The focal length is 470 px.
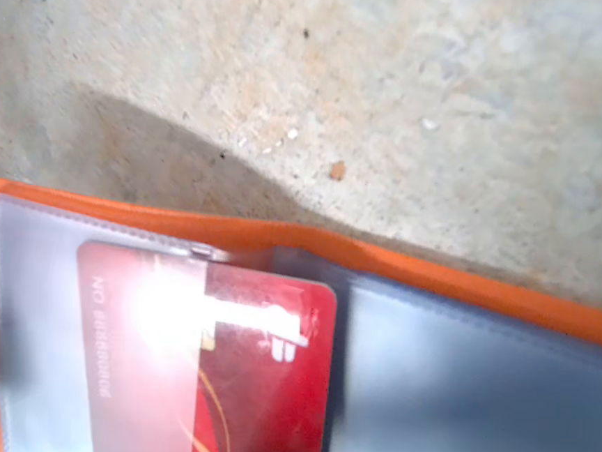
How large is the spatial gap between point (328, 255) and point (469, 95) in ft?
0.123

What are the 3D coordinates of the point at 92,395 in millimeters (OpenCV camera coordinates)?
(-47, 36, 102)

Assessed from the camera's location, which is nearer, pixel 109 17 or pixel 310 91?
pixel 310 91

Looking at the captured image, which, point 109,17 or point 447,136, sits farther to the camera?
point 109,17

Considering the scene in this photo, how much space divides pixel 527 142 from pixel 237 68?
0.194 feet

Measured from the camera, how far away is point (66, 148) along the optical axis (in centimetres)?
13.8

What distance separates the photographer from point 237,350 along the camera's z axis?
0.089 meters

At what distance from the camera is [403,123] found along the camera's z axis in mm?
85

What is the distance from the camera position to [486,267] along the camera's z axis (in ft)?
0.263

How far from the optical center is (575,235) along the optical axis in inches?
2.87

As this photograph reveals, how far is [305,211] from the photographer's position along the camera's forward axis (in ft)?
0.321

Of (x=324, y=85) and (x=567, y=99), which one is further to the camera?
(x=324, y=85)

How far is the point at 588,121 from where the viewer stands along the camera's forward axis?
2.78 inches

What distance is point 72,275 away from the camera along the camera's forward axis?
0.097 metres

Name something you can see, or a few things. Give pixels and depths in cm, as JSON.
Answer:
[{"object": "red credit card", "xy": [262, 397], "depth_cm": 9.0}]

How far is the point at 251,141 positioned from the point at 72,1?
6.7cm

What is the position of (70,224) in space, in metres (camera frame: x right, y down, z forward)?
(-0.047, 0.000, 0.095)

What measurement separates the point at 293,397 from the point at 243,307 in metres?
0.019
